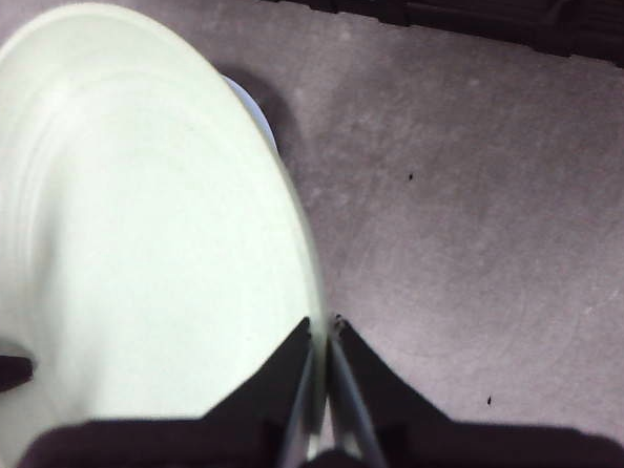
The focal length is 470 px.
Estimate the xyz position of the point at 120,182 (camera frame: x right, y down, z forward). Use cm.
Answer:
(-6.9, -1.9, 17.4)

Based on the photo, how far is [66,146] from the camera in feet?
0.601

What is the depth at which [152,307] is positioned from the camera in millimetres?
175

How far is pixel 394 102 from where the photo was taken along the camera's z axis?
13.94 inches

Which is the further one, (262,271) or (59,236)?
(59,236)

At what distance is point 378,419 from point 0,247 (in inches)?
7.39

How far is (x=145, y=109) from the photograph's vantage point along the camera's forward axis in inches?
6.26

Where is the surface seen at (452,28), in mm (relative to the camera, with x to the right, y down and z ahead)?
(99, -145, 334)

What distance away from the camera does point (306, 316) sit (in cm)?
13.5

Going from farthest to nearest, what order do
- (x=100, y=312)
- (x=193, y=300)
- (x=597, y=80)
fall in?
(x=597, y=80)
(x=100, y=312)
(x=193, y=300)

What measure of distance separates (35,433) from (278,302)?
0.440 feet

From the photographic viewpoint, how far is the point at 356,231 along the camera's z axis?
0.366m

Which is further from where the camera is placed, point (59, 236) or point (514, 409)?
point (514, 409)

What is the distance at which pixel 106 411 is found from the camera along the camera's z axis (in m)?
0.192

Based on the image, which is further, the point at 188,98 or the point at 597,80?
the point at 597,80

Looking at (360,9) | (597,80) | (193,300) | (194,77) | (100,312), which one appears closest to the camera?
(194,77)

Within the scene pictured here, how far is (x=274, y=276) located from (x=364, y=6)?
0.281 m

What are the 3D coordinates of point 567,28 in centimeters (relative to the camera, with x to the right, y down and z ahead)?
(15.5, -12.5, 28.5)

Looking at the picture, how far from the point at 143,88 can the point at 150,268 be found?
6.2cm

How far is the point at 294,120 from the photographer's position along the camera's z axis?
0.389 meters

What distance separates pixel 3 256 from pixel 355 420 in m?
0.180

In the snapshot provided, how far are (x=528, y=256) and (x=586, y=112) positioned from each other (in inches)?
3.91

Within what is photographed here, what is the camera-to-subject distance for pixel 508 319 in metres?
0.320
